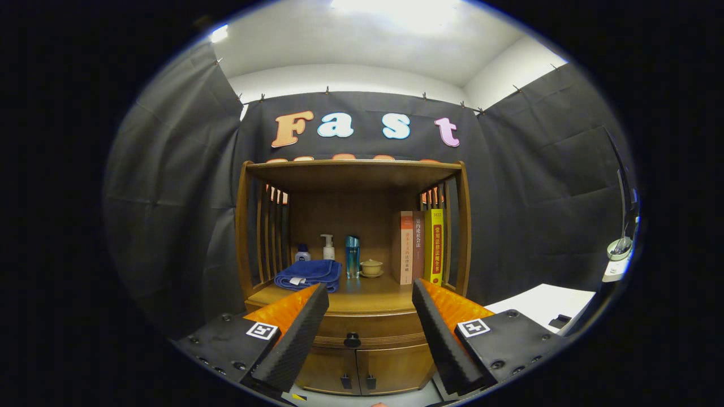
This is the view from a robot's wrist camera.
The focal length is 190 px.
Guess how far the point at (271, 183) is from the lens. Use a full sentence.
The z-distance from the camera to the point at (271, 183) is 0.58 m.
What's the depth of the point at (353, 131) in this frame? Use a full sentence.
The point at (353, 131) has a depth from the camera of 1.31 m.
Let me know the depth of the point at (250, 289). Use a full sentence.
Seen from the camera, the point at (250, 289) lies at a depth of 0.39 m.
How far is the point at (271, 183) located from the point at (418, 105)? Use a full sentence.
The point at (271, 183) and the point at (418, 105) are 1.60 m apart.
